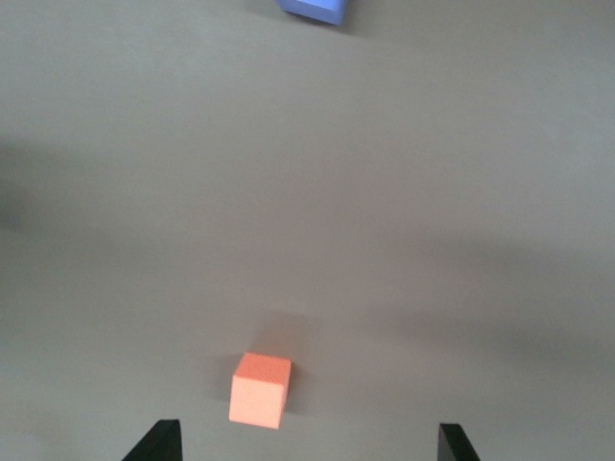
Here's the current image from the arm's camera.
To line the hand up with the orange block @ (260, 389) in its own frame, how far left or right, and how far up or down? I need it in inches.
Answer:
left 3.3 inches; down 4.6 inches
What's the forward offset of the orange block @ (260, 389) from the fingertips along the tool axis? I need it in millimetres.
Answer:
approximately 338 millimetres
